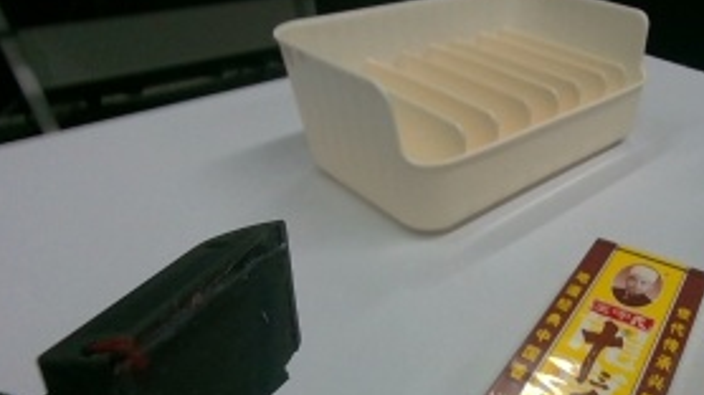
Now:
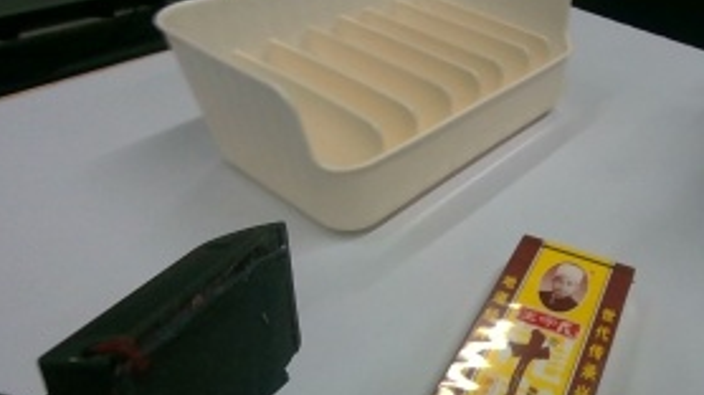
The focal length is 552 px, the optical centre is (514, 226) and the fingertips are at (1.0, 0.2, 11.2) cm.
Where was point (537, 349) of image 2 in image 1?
[610, 338]
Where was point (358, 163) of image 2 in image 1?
[442, 160]
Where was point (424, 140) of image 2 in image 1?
[504, 146]
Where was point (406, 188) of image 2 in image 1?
[485, 194]
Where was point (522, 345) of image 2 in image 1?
[595, 334]
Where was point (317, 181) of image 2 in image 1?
[402, 178]
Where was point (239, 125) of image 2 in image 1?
[336, 127]
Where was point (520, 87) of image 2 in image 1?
[596, 108]
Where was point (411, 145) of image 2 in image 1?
[492, 149]
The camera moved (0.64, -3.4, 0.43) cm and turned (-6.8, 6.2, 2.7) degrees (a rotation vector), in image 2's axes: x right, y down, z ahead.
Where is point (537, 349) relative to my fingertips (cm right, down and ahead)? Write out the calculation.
In image 1: (610, 338)
Lens distortion: small
With the camera's turn undone = (610, 338) rotated by (6.8, -6.2, -2.7) degrees = (552, 267)
Shift in y = 267 - 349 = -82 px
Pixels from centre = 267 - 226 = 41 px
Depth = (focal length * move down - pixels from centre * move ahead) / shift = (552 * (-3.4) - 41 * 0.43) / (-82) = (-1876.8 - 17.63) / (-82) = -1894.43 / (-82) = 23.1 cm
Right of the camera = (x - centre x) * depth / focal length = (537 - 514) * 23.1 / 552 = 1.0 cm
Down from the camera = (y - centre y) * depth / focal length = (349 - 226) * 23.1 / 552 = 5.1 cm
Offset = (right, down, depth) - fingertips = (1.0, 5.1, 23.1) - (1.0, 0.2, 11.2) = (0.0, 4.9, 11.9) cm
Between the fingers? no
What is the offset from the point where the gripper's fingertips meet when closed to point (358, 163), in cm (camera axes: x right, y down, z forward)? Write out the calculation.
In image 1: (442, 160)
Lens distortion: small
With the camera's turn undone = (442, 160) rotated by (6.8, -6.2, -2.7) degrees = (373, 95)
Shift in y = 95 - 163 = -68 px
Pixels from centre = 95 - 226 = -131 px
Depth = (focal length * move down - pixels from centre * move ahead) / shift = (552 * (-3.4) - (-131) * 0.43) / (-68) = (-1876.8 - (-56.33)) / (-68) = -1820.47 / (-68) = 26.8 cm
Right of the camera = (x - centre x) * depth / focal length = (358 - 514) * 26.8 / 552 = -7.6 cm
Down from the camera = (y - centre y) * depth / focal length = (163 - 226) * 26.8 / 552 = -3.1 cm
Offset = (right, down, depth) - fingertips = (-7.6, -3.1, 26.8) - (1.0, 0.2, 11.2) = (-8.6, -3.3, 15.6) cm
Between the fingers? no
